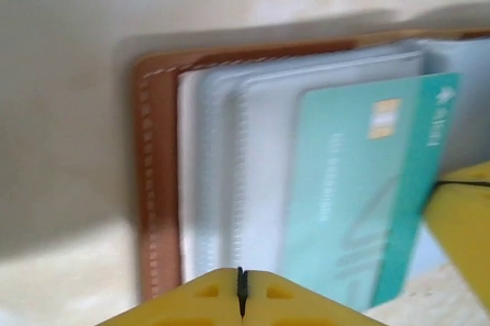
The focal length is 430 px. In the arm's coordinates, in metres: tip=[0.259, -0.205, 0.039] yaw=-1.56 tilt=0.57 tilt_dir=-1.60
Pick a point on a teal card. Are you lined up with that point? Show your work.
Teal card: at (370, 139)
Where the gripper would land: (207, 248)
Offset right in the image ≈ 0.047 m
Offset up in the image ≈ 0.019 m
Image right, in the arm's axes = (cos(yaw), sin(yaw)) = (cos(-1.56), sin(-1.56)) = (0.011, -1.000)
Image up, in the arm's axes = (-sin(yaw), cos(yaw)) = (1.000, 0.011)
Move = offset right · image right + offset up · image up = 0.047 · (0.011, -1.000) + 0.019 · (1.000, 0.011) = (0.020, -0.047) m
New position = tip + move = (0.259, -0.205) + (0.020, -0.047) = (0.279, -0.252) m
Length of the move = √(0.020² + (-0.047)²) = 0.051 m
Lined up (within 0.02 m)? 0.051 ≥ 0.02, so no
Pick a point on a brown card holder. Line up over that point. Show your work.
Brown card holder: at (157, 70)
Where the gripper would land: (207, 248)
Offset right in the image ≈ -0.007 m
Offset up in the image ≈ 0.045 m
Image right, in the arm's axes = (cos(yaw), sin(yaw)) = (cos(-1.56), sin(-1.56)) = (0.011, -1.000)
Image up, in the arm's axes = (-sin(yaw), cos(yaw)) = (1.000, 0.011)
Move = offset right · image right + offset up · image up = -0.007 · (0.011, -1.000) + 0.045 · (1.000, 0.011) = (0.045, 0.007) m
New position = tip + move = (0.259, -0.205) + (0.045, 0.007) = (0.304, -0.198) m
Length of the move = √(0.045² + 0.007²) = 0.046 m
Lined up before the move (within 0.02 m)? 0.046 ≥ 0.02, so no
